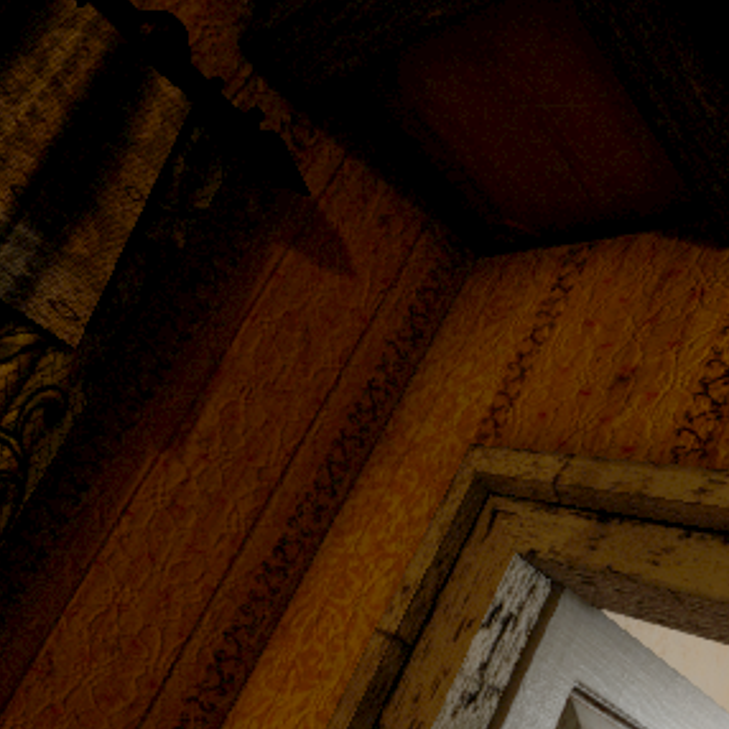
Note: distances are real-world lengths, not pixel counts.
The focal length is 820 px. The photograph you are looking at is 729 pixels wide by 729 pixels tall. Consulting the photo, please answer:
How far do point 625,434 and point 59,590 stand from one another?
111 cm

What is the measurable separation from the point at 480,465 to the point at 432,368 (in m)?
0.48

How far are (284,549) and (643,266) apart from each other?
999 millimetres

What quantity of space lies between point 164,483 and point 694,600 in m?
1.06

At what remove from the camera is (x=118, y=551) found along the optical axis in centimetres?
164

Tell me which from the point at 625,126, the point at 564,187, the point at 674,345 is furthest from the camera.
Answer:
the point at 564,187

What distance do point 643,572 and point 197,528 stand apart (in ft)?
3.11

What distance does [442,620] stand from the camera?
1.46 metres

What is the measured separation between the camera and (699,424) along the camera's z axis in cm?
133

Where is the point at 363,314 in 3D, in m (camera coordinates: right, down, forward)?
(0.00, -0.11, 1.98)

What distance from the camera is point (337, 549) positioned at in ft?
6.05

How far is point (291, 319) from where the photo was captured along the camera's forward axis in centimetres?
187

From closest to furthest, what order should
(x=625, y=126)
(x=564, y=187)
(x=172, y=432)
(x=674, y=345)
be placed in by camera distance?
(x=674, y=345), (x=625, y=126), (x=172, y=432), (x=564, y=187)

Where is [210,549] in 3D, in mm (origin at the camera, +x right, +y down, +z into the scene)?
(-326, 404, 1750)

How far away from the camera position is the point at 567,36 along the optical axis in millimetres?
1498

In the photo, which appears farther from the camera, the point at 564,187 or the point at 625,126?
the point at 564,187

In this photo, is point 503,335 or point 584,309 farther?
point 503,335

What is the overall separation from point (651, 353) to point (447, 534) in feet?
1.70

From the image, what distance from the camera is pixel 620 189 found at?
1.74m

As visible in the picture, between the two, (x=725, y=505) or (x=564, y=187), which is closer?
(x=725, y=505)

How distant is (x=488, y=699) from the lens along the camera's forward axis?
1.39m

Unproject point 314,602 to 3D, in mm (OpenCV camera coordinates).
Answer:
(-108, 538, 1785)

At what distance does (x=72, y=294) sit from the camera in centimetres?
140
